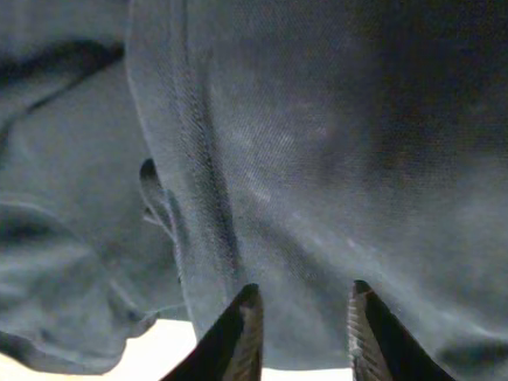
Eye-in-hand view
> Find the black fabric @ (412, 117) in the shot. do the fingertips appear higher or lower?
lower
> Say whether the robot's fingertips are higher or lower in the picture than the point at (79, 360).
higher
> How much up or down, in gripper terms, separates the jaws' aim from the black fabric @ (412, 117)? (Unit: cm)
3.4 up
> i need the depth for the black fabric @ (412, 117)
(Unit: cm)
13.2
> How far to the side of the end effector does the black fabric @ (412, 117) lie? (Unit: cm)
3.8 to the right
